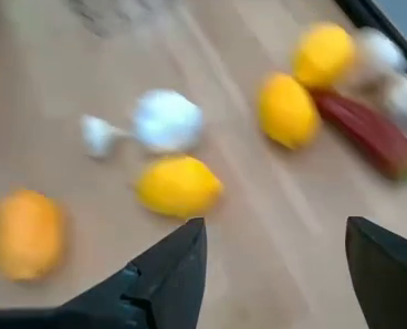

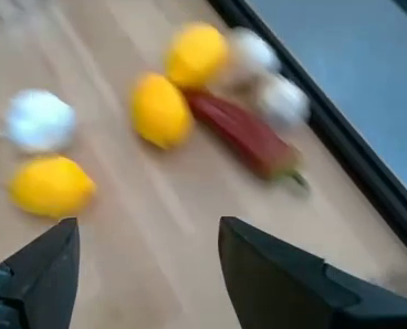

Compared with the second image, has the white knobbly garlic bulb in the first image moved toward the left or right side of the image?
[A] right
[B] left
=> A
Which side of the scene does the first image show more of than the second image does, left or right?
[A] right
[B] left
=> B
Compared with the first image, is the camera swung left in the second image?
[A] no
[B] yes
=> A
